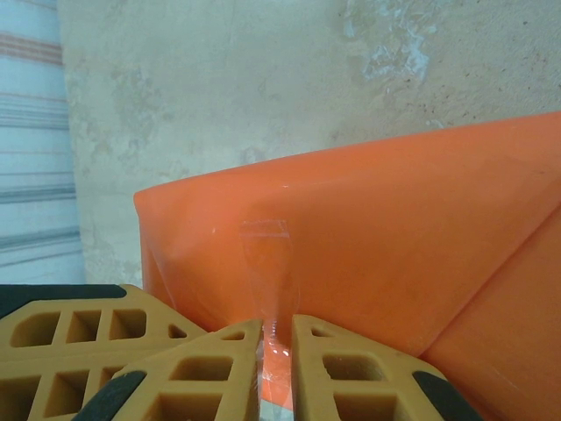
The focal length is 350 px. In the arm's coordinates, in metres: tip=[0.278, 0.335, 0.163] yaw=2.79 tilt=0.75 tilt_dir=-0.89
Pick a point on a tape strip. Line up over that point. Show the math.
Tape strip: at (265, 254)
Going straight down, the gripper lands at: (282, 332)
Offset right in the picture ≈ -0.004 m
Offset up in the picture ≈ 0.022 m
Picture right, in the arm's axes = (cos(yaw), sin(yaw)) = (cos(2.79), sin(2.79)) = (-0.939, 0.344)
Picture up, in the arm's axes = (-sin(yaw), cos(yaw)) = (-0.344, -0.939)
Move = offset right × picture right + offset up × picture up = -0.004 × (-0.939, 0.344) + 0.022 × (-0.344, -0.939) = (-0.004, -0.022) m
Target = tip + move = (0.278, 0.335) + (-0.004, -0.022) = (0.274, 0.313) m
Length of the move = √((-0.004)² + (-0.022)²) = 0.022 m
Lined up already (within 0.02 m)? 0.022 ≥ 0.02, so no
